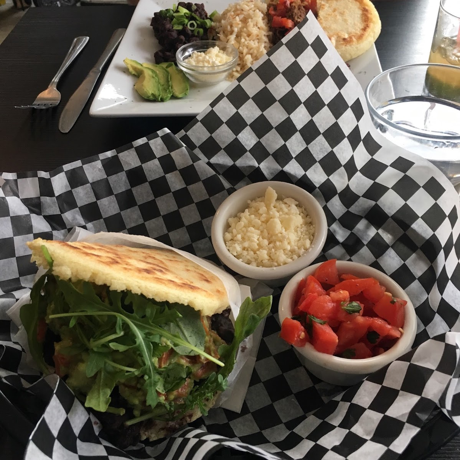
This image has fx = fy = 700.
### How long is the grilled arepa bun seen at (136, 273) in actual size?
10.7 cm

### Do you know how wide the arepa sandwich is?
11.4 cm

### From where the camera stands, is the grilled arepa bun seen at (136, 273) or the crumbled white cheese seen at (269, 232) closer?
the grilled arepa bun

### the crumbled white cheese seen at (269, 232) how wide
5.5 cm

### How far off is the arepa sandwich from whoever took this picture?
35.5 cm

